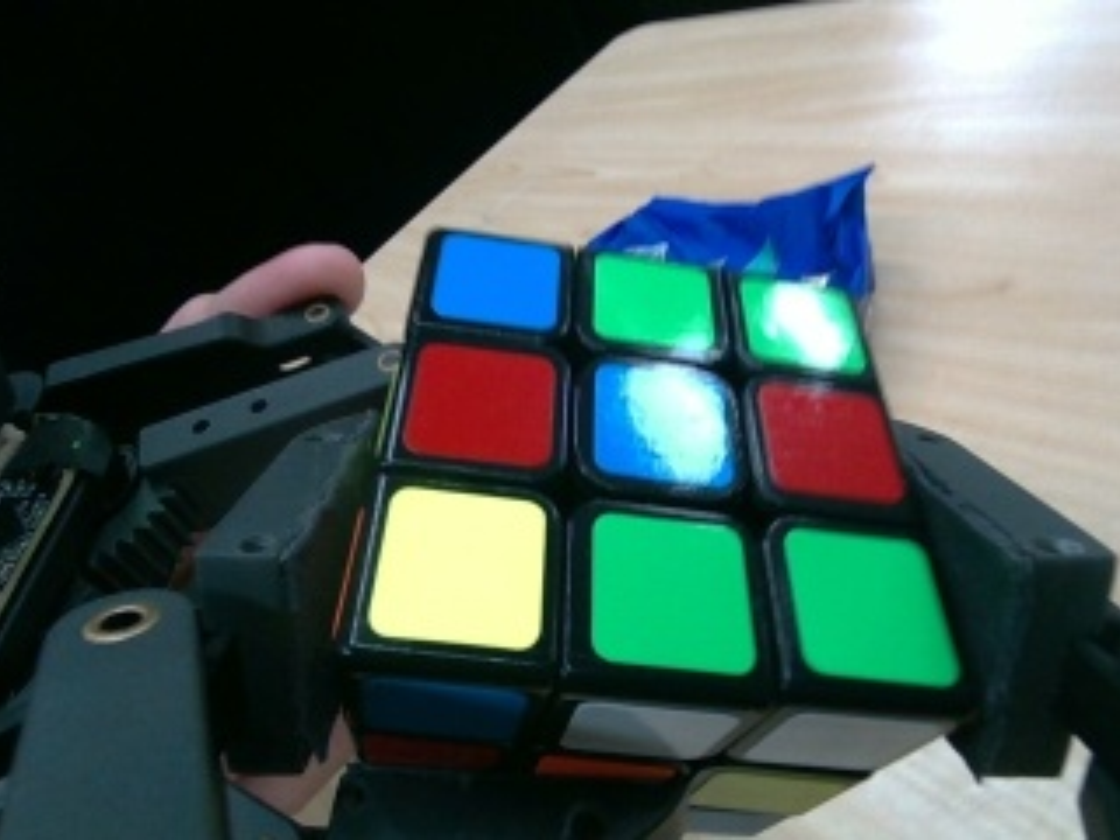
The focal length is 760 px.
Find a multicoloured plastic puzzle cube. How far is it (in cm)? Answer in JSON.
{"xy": [642, 603], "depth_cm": 6.9}
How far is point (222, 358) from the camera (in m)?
0.134
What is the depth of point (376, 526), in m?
0.069
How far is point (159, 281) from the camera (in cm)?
90.9
